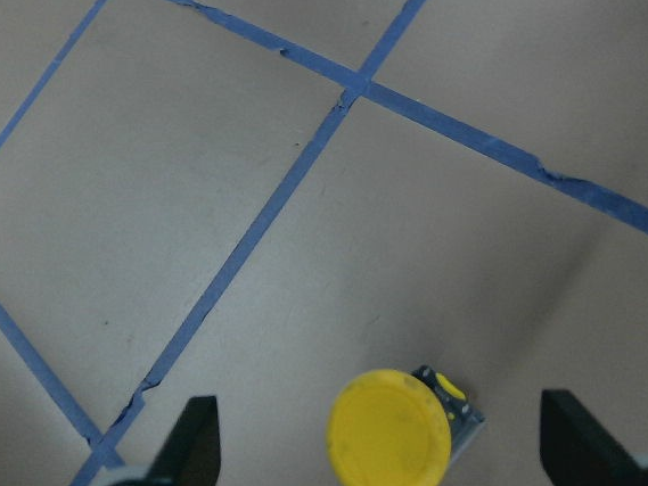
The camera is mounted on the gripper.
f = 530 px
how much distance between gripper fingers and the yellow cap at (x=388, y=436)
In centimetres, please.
0.9 cm.

